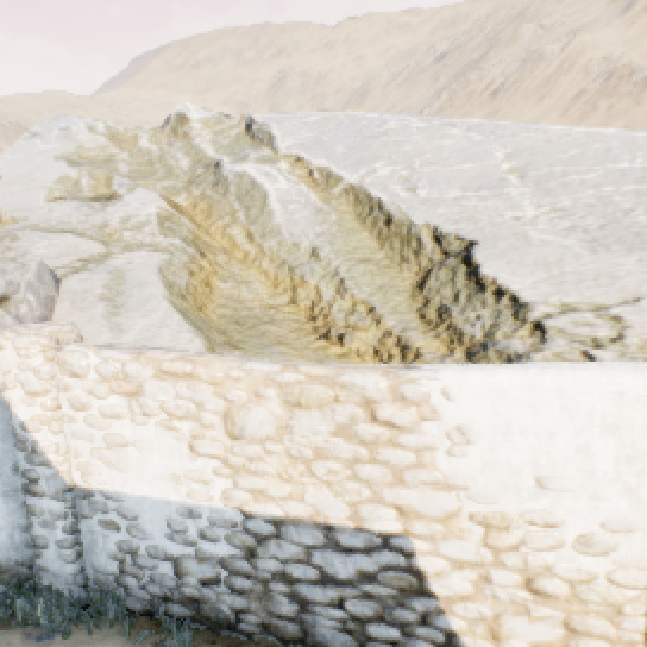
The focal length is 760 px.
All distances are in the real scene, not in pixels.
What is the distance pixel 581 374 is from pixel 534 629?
2.25m

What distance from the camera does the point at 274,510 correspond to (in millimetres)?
7177

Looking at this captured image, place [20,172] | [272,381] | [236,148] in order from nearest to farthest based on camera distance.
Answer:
[272,381]
[236,148]
[20,172]

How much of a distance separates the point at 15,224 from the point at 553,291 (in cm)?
1077

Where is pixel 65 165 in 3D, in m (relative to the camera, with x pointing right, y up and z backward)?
(-5.91, 3.54, -17.10)

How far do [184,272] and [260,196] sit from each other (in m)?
2.14

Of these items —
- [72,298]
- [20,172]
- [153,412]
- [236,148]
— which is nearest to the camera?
[153,412]

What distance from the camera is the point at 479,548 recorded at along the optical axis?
255 inches

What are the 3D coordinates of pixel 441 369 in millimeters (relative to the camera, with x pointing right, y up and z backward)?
(938, -408, -6414)

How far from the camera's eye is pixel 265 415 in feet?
23.0

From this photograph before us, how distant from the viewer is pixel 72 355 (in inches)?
305

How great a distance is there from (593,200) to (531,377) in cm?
523

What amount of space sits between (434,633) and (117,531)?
351 centimetres

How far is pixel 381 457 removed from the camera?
6.66 metres

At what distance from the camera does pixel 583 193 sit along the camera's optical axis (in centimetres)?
1072

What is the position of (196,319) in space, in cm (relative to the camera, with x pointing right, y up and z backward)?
(-184, 2, -1069)

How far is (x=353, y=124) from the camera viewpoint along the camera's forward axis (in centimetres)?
1444

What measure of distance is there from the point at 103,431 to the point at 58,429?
0.57 meters

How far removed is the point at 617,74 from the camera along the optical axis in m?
64.1

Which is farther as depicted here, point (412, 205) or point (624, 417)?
point (412, 205)

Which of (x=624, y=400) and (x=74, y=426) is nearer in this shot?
(x=624, y=400)

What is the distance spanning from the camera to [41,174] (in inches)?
668

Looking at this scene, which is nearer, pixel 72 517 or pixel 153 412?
pixel 153 412
